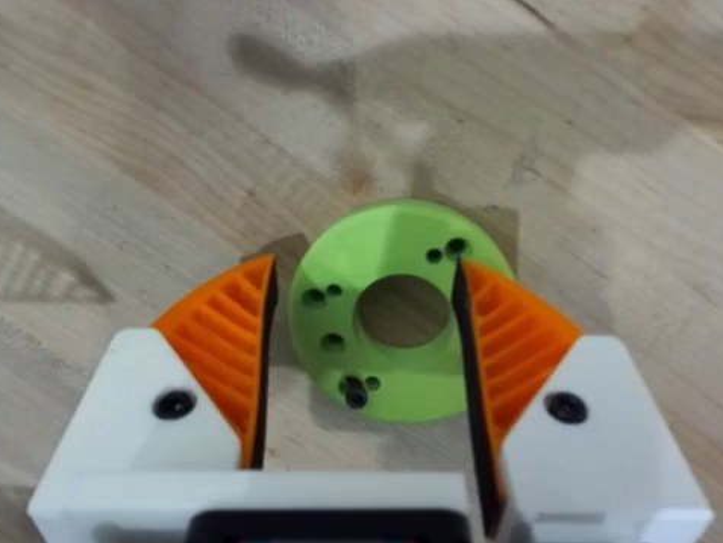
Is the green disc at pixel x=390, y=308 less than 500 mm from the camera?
Yes.
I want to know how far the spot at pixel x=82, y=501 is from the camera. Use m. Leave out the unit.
0.096
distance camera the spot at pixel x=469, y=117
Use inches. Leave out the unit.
8.4
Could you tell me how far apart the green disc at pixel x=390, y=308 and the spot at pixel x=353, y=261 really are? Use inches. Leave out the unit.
1.3
